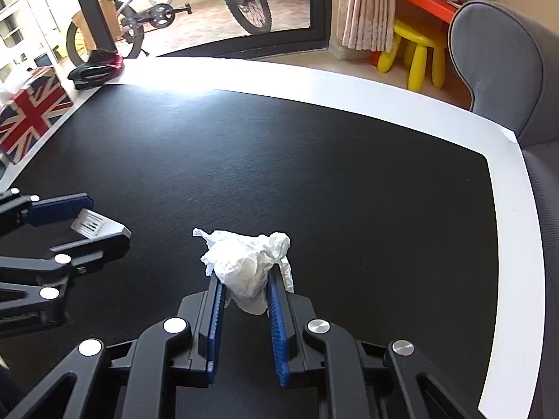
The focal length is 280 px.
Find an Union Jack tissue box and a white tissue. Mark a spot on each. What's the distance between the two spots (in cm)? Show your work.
Union Jack tissue box: at (16, 125), depth ≈ 34.5 cm
White tissue: at (239, 260), depth ≈ 11.7 cm
Difference across the image ≈ 41.8 cm
Depth difference = 34.5 - 11.7 = 22.8 cm
Straight-line distance = √(difference across the image² + depth difference²) = √(41.8² + 22.8²) = 47.6 cm
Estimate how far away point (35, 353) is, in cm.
18.8
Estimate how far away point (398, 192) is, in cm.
23.8
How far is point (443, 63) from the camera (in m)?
0.91
